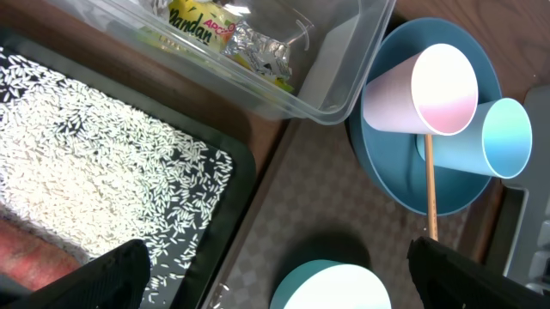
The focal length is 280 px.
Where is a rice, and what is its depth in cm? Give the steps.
Pixel: (87, 154)
Edge pixels: (56, 237), (121, 102)
Span in pixels = √((121 − 56)² + (237 − 102)²) = 150 px
Physical span ≈ 11.2 cm
Depth = focal length × physical span ÷ span in pixels = 280 × 11.2 ÷ 150 = 20.9 cm
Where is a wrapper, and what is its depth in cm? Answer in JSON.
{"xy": [202, 30], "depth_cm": 23.4}
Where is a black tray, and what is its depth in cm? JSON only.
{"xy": [225, 206], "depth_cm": 25.2}
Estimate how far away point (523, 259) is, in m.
0.336
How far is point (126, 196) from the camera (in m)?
0.223
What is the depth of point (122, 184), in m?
0.222
